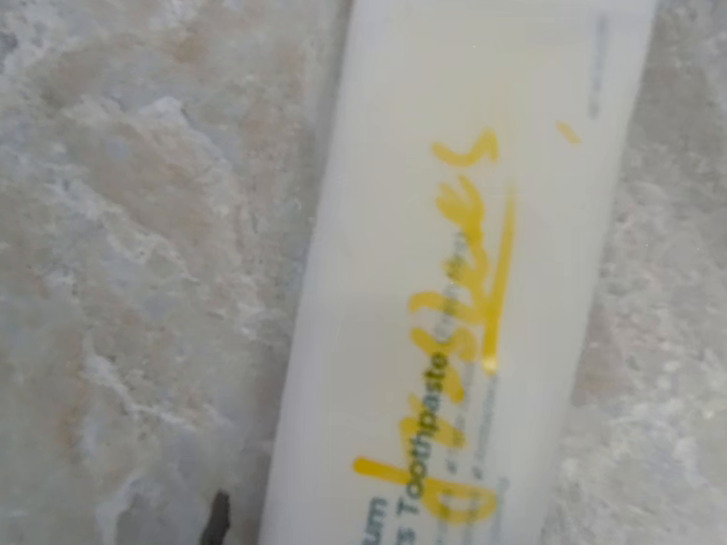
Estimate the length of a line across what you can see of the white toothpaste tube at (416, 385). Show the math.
True size ≈ 4.1 cm
Opposite edges: (291, 364), (565, 412)
Apparent size = sqrt((565 - 291)^2 + (412 - 364)^2) = 278 px
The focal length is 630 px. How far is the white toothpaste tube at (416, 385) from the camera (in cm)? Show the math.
Depth = focal length * true size / apparent size = 630 * 4.1 / 278 = 9.3 cm
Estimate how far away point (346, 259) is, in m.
0.094
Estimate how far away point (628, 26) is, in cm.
9.9
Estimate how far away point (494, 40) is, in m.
0.096
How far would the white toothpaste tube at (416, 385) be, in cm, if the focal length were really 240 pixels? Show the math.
Depth = focal length * true size / apparent size = 240 * 4.1 / 278 = 3.5 cm
